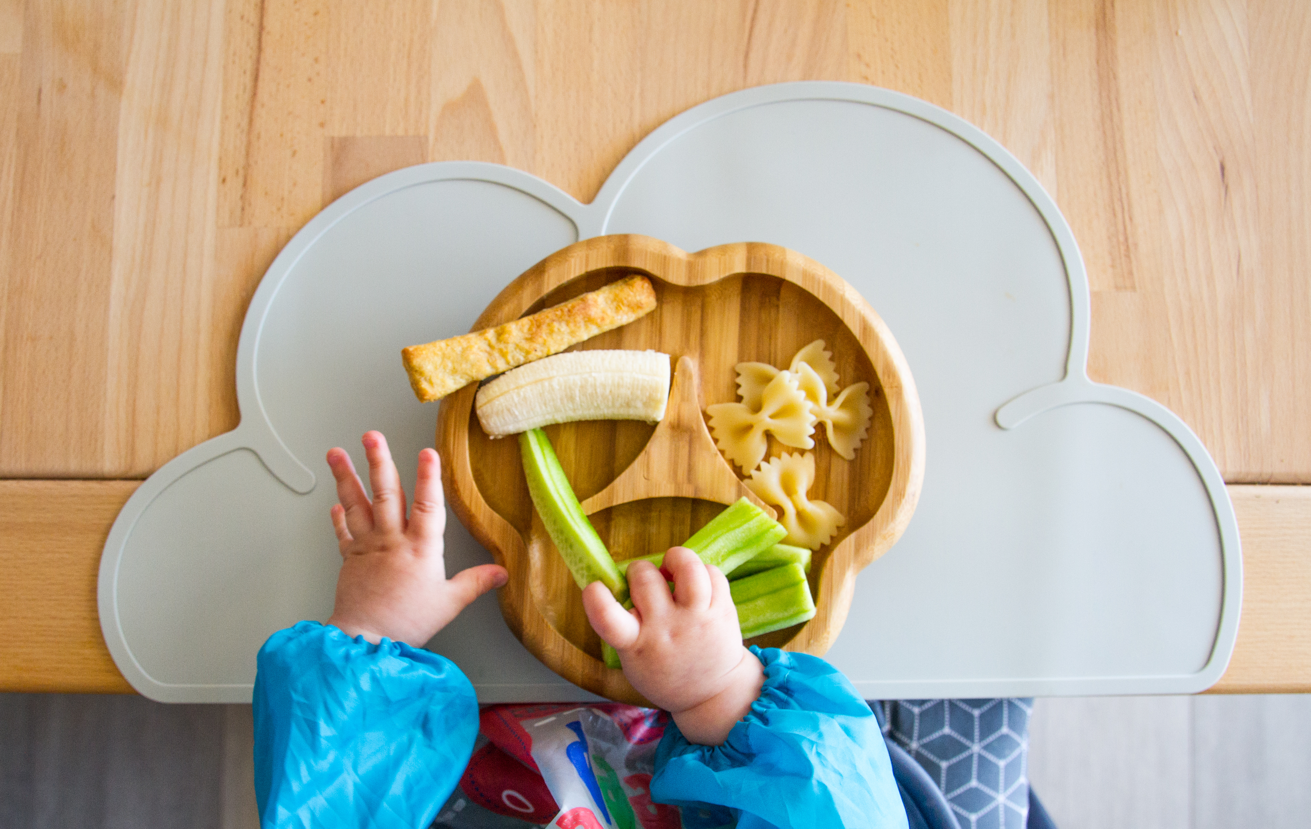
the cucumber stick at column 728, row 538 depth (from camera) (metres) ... 0.340
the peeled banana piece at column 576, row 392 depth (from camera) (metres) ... 0.348
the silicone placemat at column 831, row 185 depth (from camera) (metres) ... 0.402
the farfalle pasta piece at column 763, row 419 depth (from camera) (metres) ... 0.356
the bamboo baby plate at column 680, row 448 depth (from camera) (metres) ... 0.355
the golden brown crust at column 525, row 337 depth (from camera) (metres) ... 0.351
